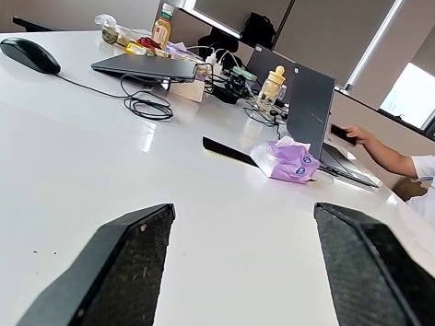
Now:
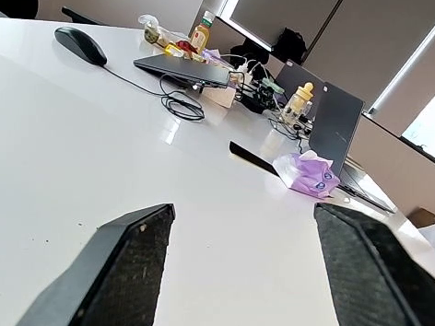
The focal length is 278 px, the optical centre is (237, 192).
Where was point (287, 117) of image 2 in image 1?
[262, 104]
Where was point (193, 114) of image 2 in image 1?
[160, 113]
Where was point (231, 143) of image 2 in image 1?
[204, 138]
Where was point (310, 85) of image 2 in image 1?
[281, 68]
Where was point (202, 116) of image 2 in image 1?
[171, 114]
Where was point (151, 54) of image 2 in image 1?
[111, 55]
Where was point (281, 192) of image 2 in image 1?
[262, 183]
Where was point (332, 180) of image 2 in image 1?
[312, 163]
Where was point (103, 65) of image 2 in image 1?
[57, 73]
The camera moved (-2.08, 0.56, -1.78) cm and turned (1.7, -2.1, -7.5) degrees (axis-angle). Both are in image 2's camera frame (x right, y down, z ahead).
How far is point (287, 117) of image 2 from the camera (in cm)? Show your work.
In image 1: (262, 104)
Lens distortion: small
Without the rotation = (262, 104) rotated by (-1.7, 2.1, 7.5) degrees = (283, 117)
Shift in x = 283 - 287 = -4 px, too small to triangulate
Depth ≈ 118.8 cm
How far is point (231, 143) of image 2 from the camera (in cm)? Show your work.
In image 1: (204, 138)
Lens distortion: small
Without the rotation = (204, 138) rotated by (-1.7, 2.1, 7.5) degrees = (221, 144)
Shift in x = 221 - 231 = -10 px
Pixels from centre = 221 - 237 = -16 px
Depth = (focal length × move right - pixels from centre × move ahead) / shift = (278 × (-2.08) - (-16) × (-1.78)) / (-10) = (-578.24 - 28.48) / (-10) = -606.72 / (-10) = 60.7 cm
